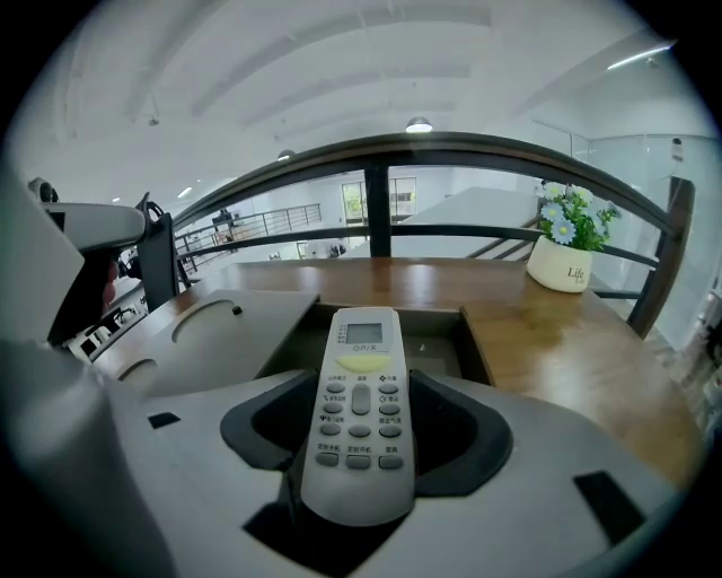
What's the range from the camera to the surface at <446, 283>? 262 mm
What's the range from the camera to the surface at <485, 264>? 317 mm
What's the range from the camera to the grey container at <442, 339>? 164 mm
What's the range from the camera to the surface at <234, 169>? 3536 mm
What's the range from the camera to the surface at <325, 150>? 362 mm
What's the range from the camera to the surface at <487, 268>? 302 mm
